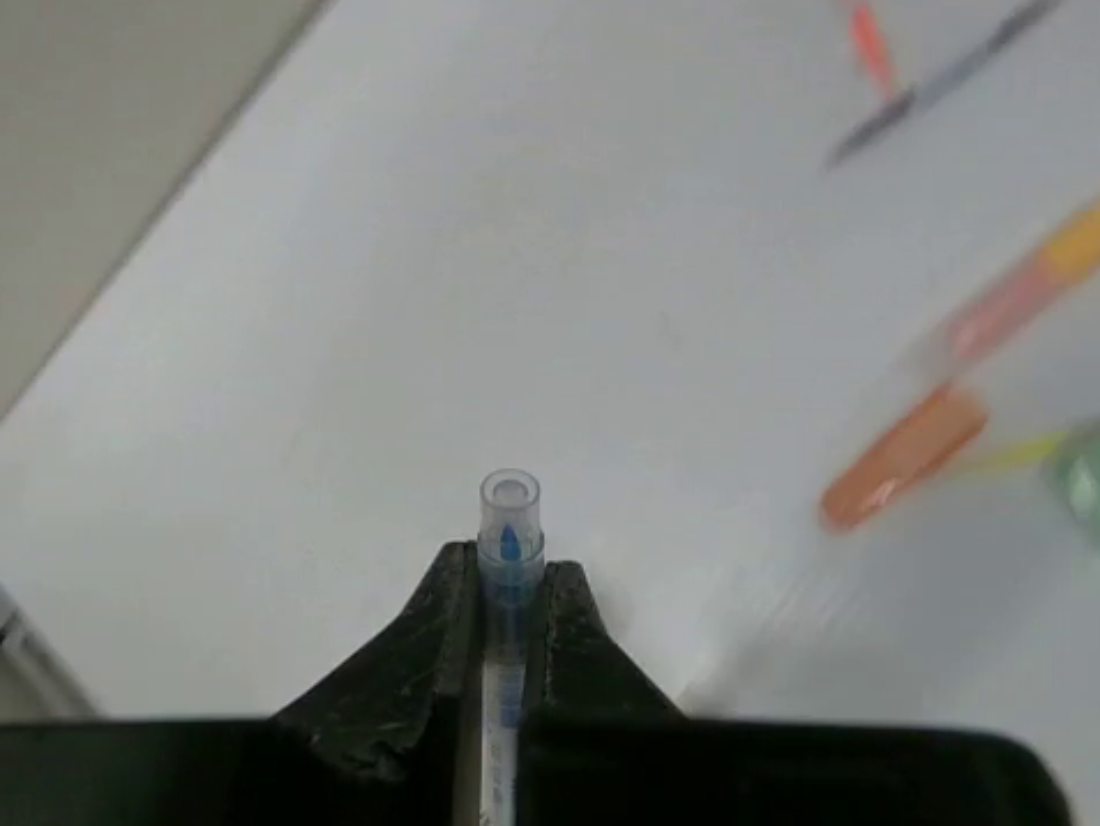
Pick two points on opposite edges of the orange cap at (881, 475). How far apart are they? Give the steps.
Physical size ≈ 8.6 cm
Edges: (829, 522), (973, 396)
Apparent size = √((973 − 829)² + (522 − 396)²) = 191 px
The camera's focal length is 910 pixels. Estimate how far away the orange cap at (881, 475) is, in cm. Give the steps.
Depth = focal length × physical size ÷ apparent size = 910 × 8.6 ÷ 191 = 41.0 cm
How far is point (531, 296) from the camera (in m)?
0.489
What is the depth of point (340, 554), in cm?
49.3
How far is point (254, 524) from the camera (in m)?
0.511
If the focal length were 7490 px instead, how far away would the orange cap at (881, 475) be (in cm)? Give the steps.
Depth = focal length × physical size ÷ apparent size = 7490 × 8.6 ÷ 191 = 337.2 cm
